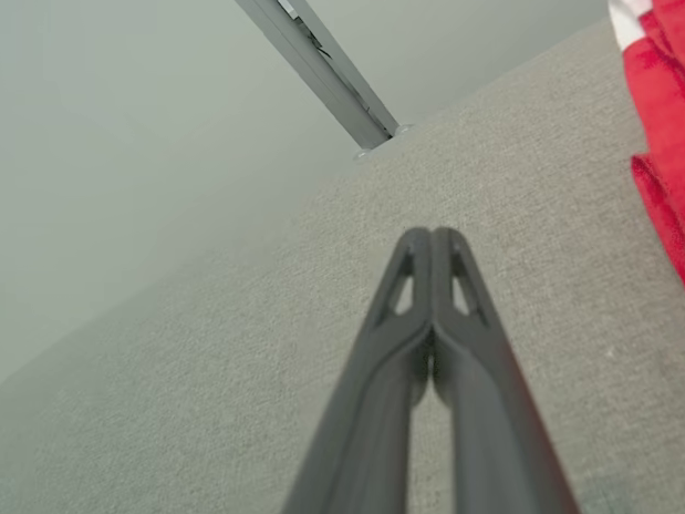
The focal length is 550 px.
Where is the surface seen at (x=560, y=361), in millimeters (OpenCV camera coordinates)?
(76, 37, 183)

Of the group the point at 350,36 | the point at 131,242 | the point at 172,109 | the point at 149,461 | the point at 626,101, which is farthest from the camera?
the point at 131,242

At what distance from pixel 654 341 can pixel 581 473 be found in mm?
48

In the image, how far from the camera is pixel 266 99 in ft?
2.331

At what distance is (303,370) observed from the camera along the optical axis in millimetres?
276

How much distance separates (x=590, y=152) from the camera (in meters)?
0.242

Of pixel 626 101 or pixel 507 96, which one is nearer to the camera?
pixel 626 101

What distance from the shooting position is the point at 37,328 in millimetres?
1056

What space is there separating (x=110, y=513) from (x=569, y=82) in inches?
13.58

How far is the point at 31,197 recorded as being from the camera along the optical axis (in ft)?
2.801

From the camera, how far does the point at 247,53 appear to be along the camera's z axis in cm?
67.6

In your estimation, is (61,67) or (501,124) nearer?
(501,124)

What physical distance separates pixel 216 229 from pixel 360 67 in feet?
1.113

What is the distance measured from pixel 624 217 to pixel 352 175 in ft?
0.791

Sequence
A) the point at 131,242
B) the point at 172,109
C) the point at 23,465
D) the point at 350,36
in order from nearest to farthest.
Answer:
the point at 23,465 < the point at 350,36 < the point at 172,109 < the point at 131,242

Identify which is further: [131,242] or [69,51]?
[131,242]

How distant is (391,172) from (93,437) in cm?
25.6

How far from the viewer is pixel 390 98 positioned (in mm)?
694

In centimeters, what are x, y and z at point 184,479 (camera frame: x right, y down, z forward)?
(-7.5, 10.6, 28.4)

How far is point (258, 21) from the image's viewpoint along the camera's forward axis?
2.131 feet

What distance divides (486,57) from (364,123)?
0.604 feet

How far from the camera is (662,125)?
113 mm

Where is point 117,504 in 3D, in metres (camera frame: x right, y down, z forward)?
(-0.113, 0.126, 0.308)
